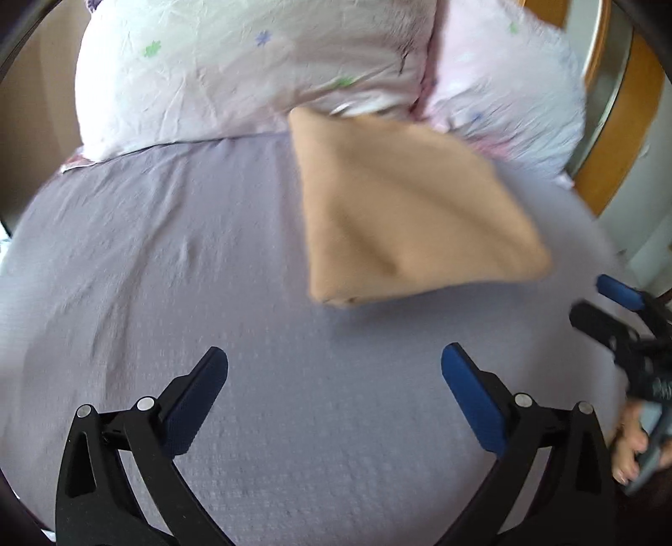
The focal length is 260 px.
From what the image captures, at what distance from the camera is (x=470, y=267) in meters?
0.16

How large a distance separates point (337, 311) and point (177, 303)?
105 millimetres

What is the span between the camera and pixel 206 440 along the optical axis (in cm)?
10.4

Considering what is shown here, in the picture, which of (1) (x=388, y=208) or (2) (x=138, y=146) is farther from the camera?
(2) (x=138, y=146)

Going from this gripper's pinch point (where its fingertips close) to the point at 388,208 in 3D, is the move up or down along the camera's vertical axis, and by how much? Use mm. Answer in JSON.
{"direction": "up", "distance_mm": 79}

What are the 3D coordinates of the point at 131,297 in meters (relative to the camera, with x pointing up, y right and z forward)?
(-0.016, -0.146, 0.143)

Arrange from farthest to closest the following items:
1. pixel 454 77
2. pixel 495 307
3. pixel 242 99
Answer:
pixel 454 77 → pixel 242 99 → pixel 495 307

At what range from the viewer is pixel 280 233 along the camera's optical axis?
19.1 cm

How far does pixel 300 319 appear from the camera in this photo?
0.15m

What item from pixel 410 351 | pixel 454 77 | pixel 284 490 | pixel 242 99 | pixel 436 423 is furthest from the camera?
pixel 454 77

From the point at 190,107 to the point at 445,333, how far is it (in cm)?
33.7

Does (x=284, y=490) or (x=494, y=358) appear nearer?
(x=284, y=490)

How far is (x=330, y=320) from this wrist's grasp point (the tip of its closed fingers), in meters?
0.03

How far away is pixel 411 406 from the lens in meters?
0.13

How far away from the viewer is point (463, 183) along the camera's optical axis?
20.2 centimetres

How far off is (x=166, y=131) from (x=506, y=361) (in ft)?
1.36

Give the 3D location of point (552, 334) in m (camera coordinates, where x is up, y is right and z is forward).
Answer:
(-0.055, 0.202, 0.174)

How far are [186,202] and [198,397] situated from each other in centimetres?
18.9

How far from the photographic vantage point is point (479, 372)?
7.8cm

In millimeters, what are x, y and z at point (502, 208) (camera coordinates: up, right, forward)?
(60, 151, 194)

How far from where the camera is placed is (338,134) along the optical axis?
198 millimetres

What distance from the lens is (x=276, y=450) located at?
0.358 feet

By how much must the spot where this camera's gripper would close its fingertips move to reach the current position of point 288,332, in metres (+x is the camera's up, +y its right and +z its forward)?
(0.002, -0.027, 0.018)

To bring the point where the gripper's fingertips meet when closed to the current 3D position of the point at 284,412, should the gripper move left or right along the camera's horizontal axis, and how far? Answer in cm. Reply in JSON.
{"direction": "left", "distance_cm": 2.7}

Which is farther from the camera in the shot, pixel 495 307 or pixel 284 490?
pixel 495 307

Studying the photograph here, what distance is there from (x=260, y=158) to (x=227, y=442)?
0.26 m

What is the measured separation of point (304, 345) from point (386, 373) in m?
0.05
